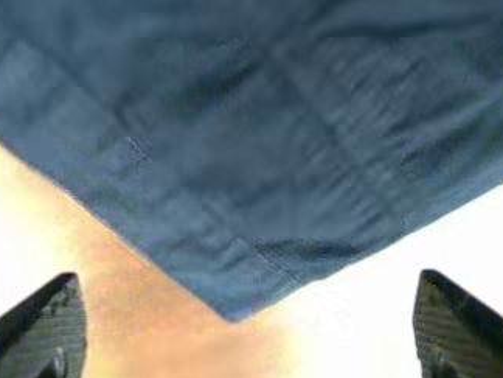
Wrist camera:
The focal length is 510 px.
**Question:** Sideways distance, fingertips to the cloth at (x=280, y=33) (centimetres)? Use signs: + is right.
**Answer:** +1.0

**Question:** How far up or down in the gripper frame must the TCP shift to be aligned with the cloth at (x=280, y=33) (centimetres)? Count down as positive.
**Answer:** -2.0

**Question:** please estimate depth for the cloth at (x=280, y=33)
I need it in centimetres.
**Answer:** 18.0

